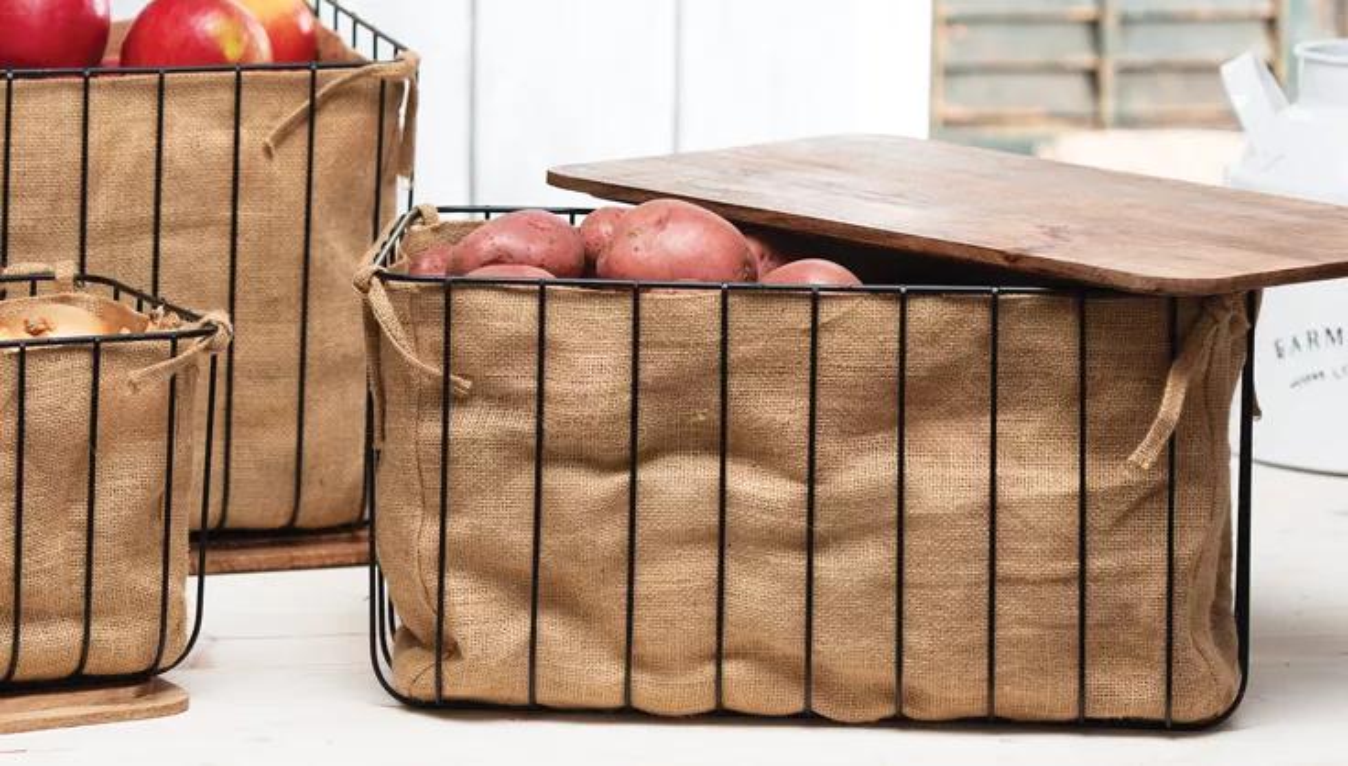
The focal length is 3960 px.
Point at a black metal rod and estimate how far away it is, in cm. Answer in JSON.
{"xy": [233, 303], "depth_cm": 200.0}
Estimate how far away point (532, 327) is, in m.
1.724
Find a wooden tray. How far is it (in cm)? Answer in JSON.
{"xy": [284, 552], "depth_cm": 202.5}
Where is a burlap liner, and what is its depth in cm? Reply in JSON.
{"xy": [782, 495], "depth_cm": 174.0}
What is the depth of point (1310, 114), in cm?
218.2
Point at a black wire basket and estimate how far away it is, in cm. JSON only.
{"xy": [812, 603], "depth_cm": 174.4}
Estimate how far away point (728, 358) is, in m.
1.726
